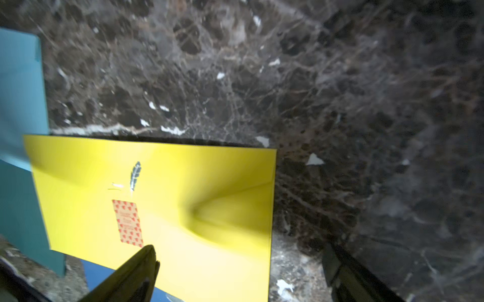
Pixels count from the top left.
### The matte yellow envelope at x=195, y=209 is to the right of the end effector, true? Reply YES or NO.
NO.

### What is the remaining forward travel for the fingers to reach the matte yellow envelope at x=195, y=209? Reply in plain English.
Depth-wise, along the approach, the matte yellow envelope at x=195, y=209 lies in front of the fingers by 2.5 cm.

